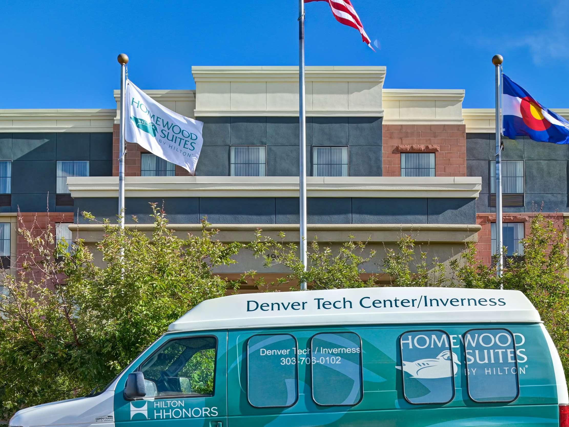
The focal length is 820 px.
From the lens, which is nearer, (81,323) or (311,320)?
(311,320)

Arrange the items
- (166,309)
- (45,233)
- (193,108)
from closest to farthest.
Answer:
(166,309), (45,233), (193,108)

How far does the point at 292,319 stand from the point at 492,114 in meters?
24.4

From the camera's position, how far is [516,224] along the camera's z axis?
31.9 meters

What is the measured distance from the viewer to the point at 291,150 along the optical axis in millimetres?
30024

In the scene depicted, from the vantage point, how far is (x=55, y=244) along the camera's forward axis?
48.4ft

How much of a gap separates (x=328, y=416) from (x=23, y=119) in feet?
89.1

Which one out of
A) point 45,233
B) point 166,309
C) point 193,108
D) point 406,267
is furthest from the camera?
point 193,108

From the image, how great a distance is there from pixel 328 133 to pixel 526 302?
20.7m

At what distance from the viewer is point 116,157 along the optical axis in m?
32.0

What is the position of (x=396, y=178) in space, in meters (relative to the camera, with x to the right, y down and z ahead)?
(3.28, -1.03, 23.89)

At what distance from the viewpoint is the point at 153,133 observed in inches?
866

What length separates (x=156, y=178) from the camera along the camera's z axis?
933 inches

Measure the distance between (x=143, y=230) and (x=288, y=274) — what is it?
14.7ft

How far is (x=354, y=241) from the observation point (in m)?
23.1

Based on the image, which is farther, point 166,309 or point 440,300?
point 166,309

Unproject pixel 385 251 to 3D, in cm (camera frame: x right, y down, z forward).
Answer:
(239, 90, 1927)

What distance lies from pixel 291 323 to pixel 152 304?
3.08 meters

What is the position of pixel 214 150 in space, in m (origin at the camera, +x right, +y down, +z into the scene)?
(-2.56, -2.31, 29.92)

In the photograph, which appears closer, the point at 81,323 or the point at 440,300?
the point at 440,300

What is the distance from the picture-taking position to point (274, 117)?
30080 millimetres

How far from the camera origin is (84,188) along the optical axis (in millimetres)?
23755

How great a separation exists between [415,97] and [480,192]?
14.5ft
